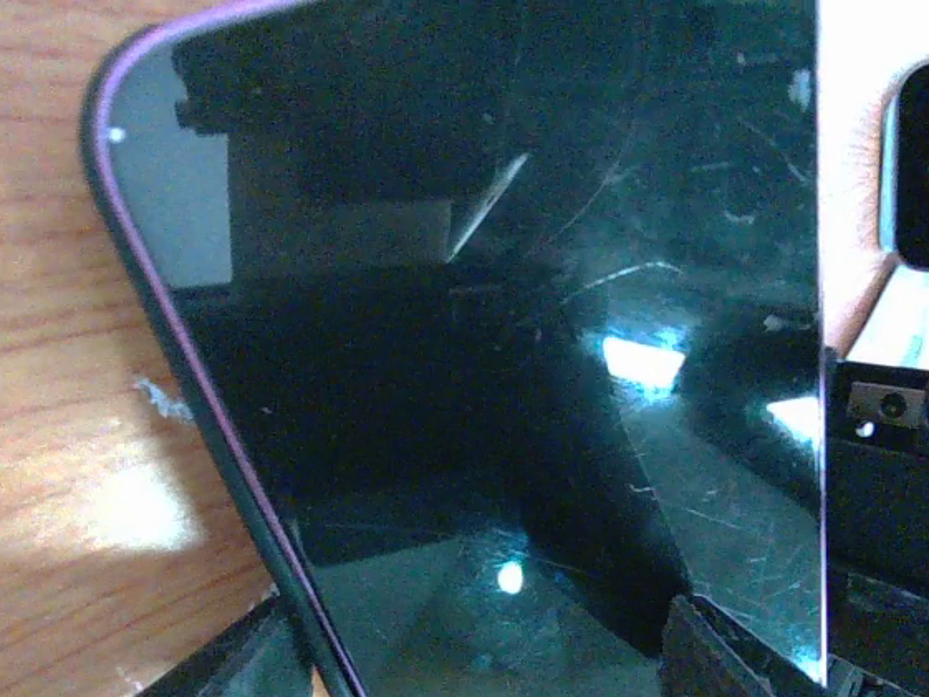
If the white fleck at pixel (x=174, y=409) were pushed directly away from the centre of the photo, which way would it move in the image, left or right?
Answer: Left.
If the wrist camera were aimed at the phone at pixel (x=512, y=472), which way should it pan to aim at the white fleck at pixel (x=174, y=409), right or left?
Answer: Left.
